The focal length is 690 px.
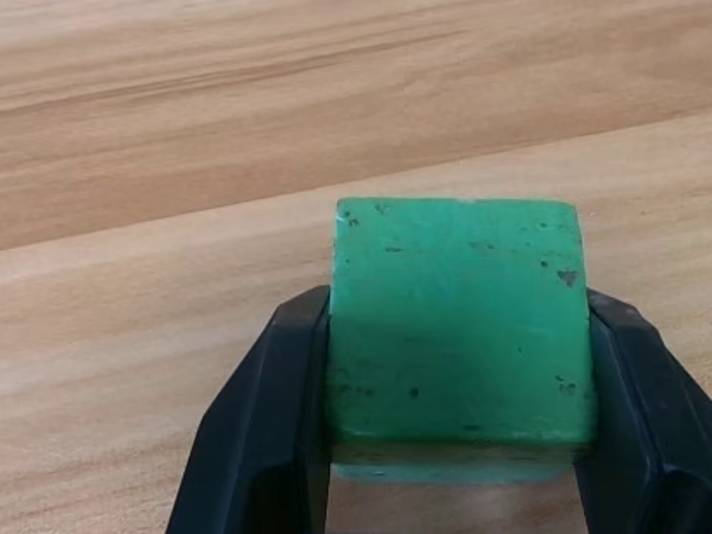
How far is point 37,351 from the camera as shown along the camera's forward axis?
0.155 metres

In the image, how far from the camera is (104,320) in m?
0.158

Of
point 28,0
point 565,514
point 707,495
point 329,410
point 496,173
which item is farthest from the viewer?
point 28,0

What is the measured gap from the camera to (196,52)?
0.192m

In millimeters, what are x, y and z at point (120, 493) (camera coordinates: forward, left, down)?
(140, 47, 46)

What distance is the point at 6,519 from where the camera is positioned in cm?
13.9

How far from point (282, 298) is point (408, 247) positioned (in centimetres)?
5.8

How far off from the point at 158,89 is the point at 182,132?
17 millimetres

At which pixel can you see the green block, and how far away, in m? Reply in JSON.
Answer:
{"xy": [460, 325], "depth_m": 0.100}

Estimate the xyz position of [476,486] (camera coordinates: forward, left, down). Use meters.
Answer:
(0.130, -0.023, 0.042)

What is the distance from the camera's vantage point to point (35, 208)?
17.2 cm

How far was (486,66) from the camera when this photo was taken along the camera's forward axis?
0.185 m

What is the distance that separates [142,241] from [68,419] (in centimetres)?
4.4

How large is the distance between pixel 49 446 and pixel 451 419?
0.307 feet

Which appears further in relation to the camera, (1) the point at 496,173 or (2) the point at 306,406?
(1) the point at 496,173

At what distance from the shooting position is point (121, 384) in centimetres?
15.0

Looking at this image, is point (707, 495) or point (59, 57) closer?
point (707, 495)

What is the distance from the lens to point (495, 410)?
94 mm
